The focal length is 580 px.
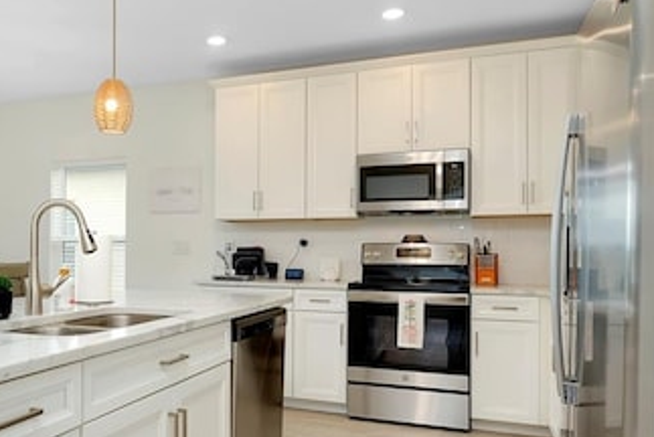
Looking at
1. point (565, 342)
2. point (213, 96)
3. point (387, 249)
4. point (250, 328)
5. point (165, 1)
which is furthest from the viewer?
point (213, 96)

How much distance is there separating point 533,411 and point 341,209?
71.9 inches

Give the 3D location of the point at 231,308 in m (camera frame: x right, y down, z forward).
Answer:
(-0.38, 0.35, 2.21)

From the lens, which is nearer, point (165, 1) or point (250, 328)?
point (250, 328)

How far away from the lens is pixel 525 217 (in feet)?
14.5

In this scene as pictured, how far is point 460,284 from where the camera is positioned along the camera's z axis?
4054 mm

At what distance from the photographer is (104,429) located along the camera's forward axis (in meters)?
1.35

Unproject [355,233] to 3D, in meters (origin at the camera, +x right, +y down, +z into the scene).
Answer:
(0.19, 0.13, 4.75)

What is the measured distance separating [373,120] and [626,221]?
3.22 metres

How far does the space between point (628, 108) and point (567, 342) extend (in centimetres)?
75

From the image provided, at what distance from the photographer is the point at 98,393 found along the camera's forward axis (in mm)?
1346

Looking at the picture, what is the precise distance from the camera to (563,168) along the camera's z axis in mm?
1770

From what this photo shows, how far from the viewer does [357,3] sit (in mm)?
3749

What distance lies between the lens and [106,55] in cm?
441

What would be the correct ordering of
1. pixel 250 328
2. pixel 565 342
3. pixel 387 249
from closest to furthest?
pixel 565 342
pixel 250 328
pixel 387 249

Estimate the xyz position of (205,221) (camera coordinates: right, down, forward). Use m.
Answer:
(-1.09, 0.03, 5.05)

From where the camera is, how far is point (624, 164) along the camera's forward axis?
130cm

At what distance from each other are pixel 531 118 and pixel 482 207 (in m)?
0.64

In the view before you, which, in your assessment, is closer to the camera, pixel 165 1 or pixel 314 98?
pixel 165 1

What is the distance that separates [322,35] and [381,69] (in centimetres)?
50

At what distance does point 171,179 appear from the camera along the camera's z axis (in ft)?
16.9

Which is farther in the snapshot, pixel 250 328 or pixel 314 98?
pixel 314 98

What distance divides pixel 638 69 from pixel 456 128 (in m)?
3.04
